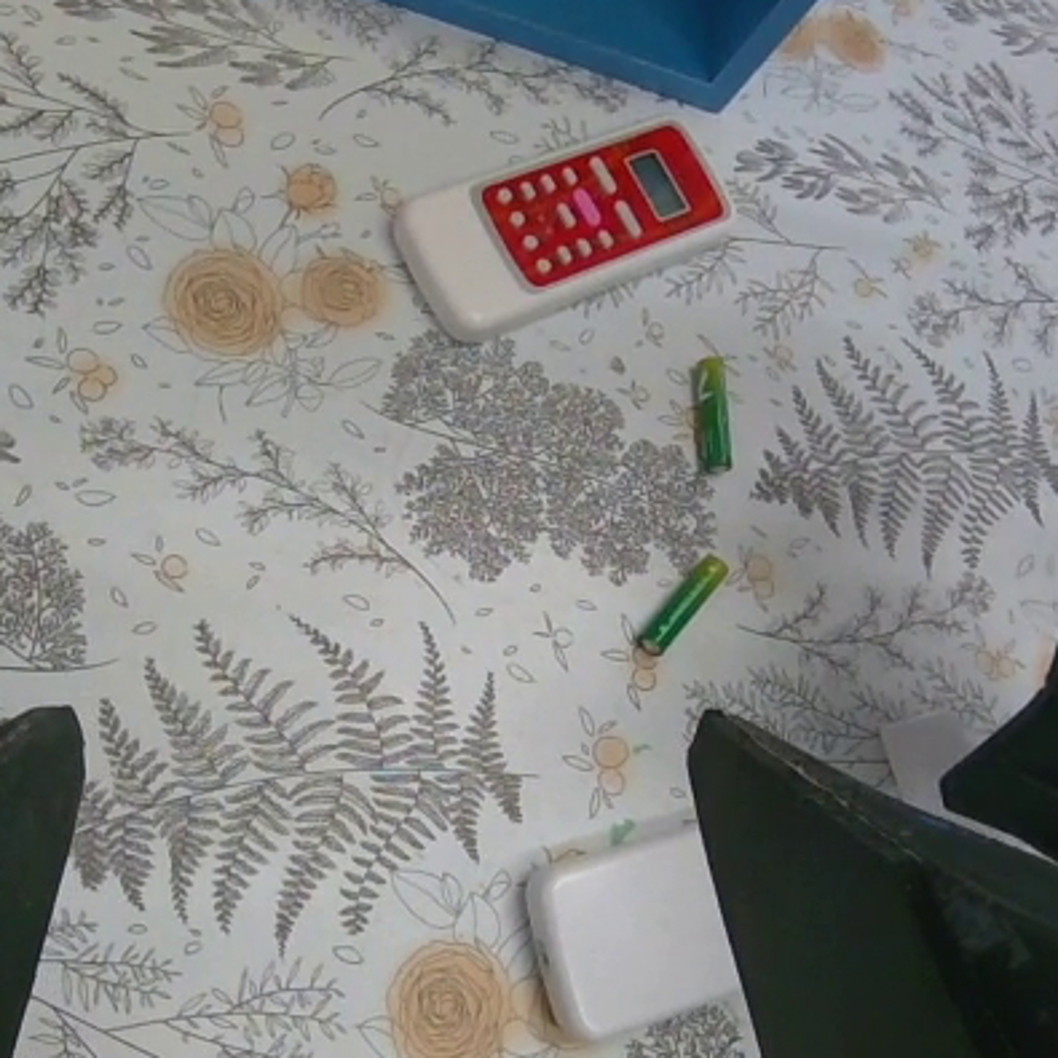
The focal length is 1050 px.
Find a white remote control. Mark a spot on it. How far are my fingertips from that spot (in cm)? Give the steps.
Where the fingertips would meet: pixel (387, 739), depth: about 14.9 cm
White remote control: pixel (510, 247), depth: about 36.6 cm
Forward = object depth - fingertip depth = 36.6 - 14.9 = 21.7 cm
Right of the fingertips: about 4.1 cm
Down from the fingertips: about -14.5 cm
Distance = sqrt(forward^2 + right^2 + down^2) = sqrt(21.7^2 + 4.1^2 + (-14.5)^2) = 26.4 cm
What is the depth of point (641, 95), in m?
0.419
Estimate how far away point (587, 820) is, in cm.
34.6
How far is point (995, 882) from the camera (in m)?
0.086
